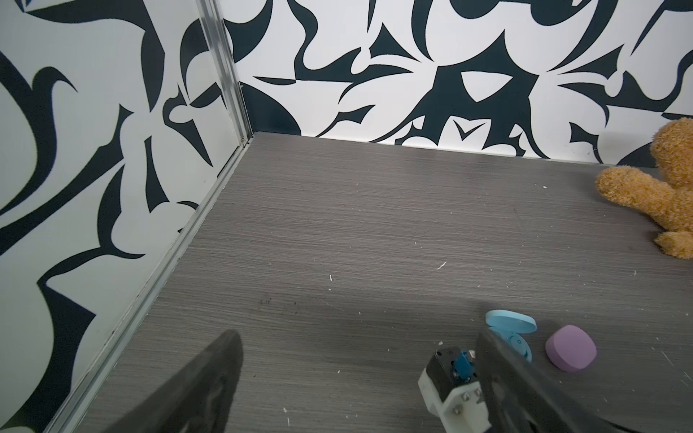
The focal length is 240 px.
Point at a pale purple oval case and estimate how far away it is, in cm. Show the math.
Pixel: (571, 349)
Opposite edges: (555, 365), (586, 334)
Span in pixels = sqrt((586 - 555)^2 + (365 - 334)^2) = 44 px
Real span ≈ 5.9 cm
Depth = focal length * real span / span in pixels = 240 * 5.9 / 44 = 32.2 cm
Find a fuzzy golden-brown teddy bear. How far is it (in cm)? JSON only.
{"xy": [631, 188], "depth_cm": 49.3}
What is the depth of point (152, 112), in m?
0.393
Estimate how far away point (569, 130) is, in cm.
62.8
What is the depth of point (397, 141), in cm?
66.7
